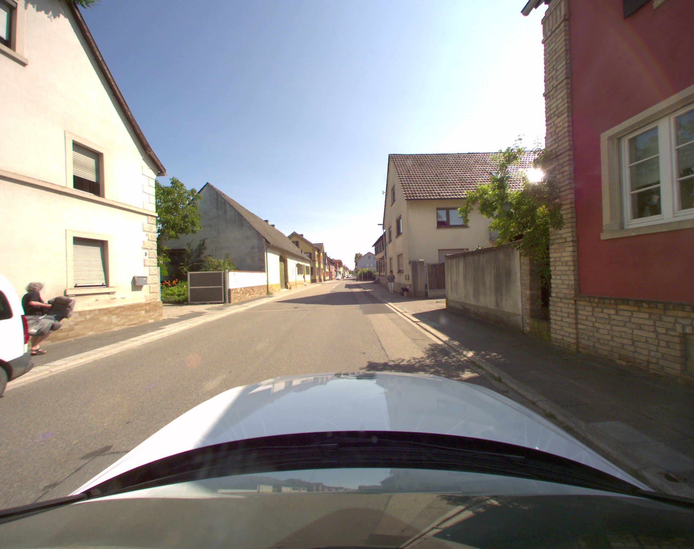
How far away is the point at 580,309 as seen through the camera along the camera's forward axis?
4.27 m

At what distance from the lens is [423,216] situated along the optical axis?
1628 cm

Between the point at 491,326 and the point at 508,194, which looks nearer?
the point at 508,194

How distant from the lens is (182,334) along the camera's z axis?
7435 millimetres

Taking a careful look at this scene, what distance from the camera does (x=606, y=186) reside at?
12.8 feet

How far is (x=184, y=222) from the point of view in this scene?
18.7m

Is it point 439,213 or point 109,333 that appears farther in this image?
point 439,213

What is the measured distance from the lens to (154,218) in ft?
32.1

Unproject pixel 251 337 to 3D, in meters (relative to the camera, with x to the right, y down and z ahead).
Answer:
(-2.60, 1.64, 6.72)

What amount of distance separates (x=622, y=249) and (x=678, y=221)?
2.29 ft

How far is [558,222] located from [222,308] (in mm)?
13890

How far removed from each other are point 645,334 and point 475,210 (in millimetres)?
3252

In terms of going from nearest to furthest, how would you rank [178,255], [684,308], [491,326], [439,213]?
[684,308] → [491,326] → [439,213] → [178,255]

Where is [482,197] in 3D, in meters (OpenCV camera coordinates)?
(2.78, -1.60, 5.54)

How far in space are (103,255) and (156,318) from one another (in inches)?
108

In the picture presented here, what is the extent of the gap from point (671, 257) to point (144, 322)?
1275cm

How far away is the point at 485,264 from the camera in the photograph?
7.24 m

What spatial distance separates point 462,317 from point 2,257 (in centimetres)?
1156

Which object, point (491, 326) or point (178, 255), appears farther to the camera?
point (178, 255)

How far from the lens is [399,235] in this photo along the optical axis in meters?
18.5

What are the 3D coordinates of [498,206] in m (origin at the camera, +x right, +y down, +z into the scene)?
(2.66, -1.19, 4.71)

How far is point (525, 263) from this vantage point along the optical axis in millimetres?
5700

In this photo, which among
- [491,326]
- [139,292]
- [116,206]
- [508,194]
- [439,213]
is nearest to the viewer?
[508,194]
